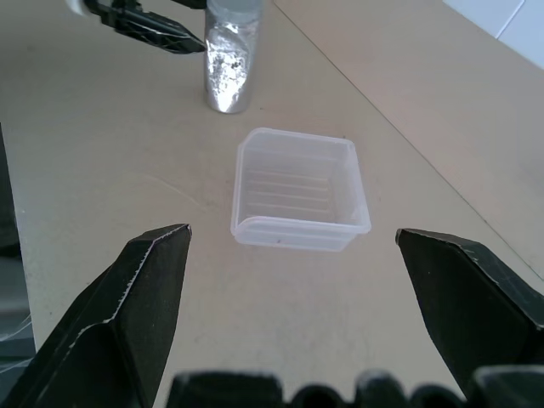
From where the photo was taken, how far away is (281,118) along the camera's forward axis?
1.250 feet

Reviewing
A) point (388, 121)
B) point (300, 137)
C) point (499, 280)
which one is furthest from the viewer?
point (388, 121)

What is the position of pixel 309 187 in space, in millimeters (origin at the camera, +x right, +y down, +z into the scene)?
(39, -15, 325)

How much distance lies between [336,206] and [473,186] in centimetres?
17.9

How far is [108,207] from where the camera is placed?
10.75 inches

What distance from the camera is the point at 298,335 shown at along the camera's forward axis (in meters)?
0.242

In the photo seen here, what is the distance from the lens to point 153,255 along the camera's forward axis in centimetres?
7.4

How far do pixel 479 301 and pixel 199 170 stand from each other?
27.2 cm

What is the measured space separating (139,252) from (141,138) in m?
0.276

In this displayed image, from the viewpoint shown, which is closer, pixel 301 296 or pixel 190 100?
pixel 301 296

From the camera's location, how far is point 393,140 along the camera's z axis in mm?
397

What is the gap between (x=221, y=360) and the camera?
0.222 meters

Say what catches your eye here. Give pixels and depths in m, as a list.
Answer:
- box [297, 191]: 0.319 m

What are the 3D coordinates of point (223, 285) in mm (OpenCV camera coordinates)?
(-34, 62, 253)

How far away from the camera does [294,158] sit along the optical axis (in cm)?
32.7

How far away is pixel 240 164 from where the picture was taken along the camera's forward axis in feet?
1.024

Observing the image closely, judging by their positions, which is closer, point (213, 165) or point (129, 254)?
point (129, 254)

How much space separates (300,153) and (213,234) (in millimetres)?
115
